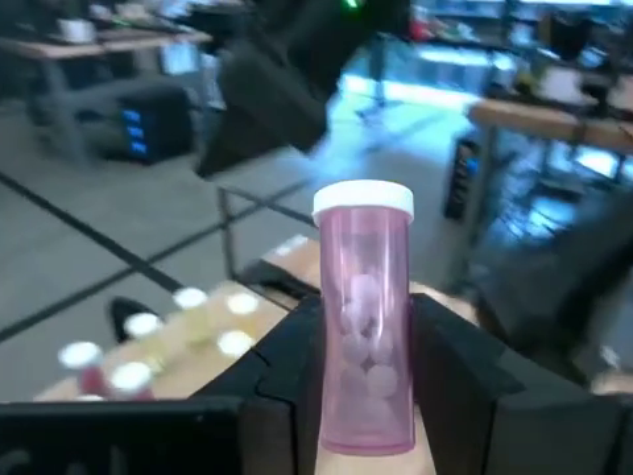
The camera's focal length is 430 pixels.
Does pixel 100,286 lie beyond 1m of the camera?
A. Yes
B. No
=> A
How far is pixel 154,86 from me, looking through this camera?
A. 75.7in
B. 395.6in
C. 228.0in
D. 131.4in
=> D
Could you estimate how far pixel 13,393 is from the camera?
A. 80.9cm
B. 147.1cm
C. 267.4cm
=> B
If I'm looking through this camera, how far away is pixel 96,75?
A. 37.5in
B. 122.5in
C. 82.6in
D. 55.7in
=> B
